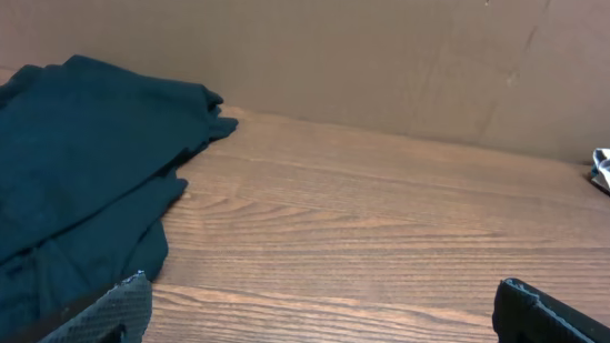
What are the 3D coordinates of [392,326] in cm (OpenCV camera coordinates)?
(7.1, 12.6, 29.1)

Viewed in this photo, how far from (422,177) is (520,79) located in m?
0.260

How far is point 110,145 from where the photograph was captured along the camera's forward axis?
389 mm

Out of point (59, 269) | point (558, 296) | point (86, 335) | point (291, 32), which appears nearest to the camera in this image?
point (86, 335)

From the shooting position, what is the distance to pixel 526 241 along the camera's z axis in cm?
42.0

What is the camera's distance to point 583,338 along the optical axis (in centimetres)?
6.2

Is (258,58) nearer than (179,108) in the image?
No

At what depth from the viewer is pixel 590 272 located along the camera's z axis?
1.277 ft

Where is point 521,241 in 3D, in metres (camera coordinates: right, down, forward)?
(0.261, 0.084, 0.419)

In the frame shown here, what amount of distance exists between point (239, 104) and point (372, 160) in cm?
23.9

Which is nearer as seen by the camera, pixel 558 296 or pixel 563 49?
pixel 558 296

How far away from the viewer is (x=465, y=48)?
0.545 m

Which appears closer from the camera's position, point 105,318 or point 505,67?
point 105,318

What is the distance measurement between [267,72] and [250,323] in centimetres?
39.8

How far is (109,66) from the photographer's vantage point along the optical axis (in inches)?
20.83

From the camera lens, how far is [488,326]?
0.304 metres

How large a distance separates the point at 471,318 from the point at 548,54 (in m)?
0.473

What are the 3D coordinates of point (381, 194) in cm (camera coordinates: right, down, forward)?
(9.8, 3.0, 45.5)

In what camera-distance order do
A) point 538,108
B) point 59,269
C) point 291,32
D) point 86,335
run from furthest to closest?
point 538,108 > point 291,32 > point 59,269 > point 86,335

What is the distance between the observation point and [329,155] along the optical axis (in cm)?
51.8

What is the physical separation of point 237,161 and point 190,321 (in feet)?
0.756

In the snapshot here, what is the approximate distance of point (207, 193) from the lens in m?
0.397

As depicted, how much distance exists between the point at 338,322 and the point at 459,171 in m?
0.360
